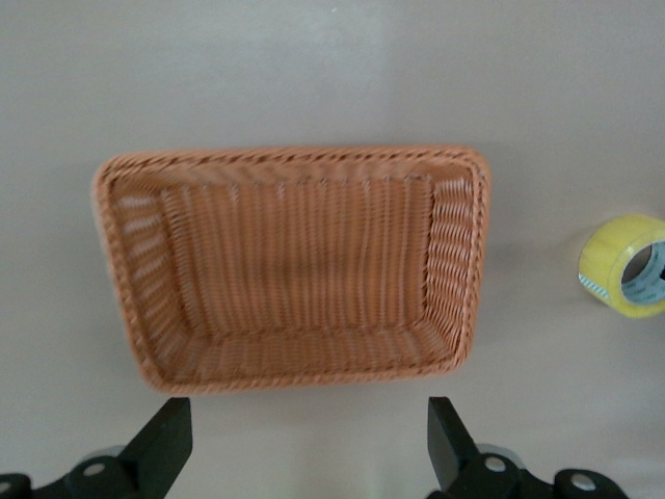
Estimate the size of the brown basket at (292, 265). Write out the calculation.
True size ~ 34.1 cm
Edge pixels: (112, 274), (481, 264)
Size in the image = sqrt((481 - 112)**2 + (274 - 264)**2) = 369 px
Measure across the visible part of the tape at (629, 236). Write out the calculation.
True size ~ 11.0 cm
Edge pixels: (621, 216), (621, 313)
Size in the image = 313 - 216 = 97 px
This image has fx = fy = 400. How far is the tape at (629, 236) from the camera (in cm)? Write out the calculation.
Depth = focal length * true size / size in the image = 400 * 11.0 / 97 = 45.4 cm
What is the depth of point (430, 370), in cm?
43.4
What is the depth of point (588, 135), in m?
0.42
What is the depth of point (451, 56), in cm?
37.6
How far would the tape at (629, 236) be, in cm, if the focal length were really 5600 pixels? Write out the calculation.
Depth = focal length * true size / size in the image = 5600 * 11.0 / 97 = 635.1 cm
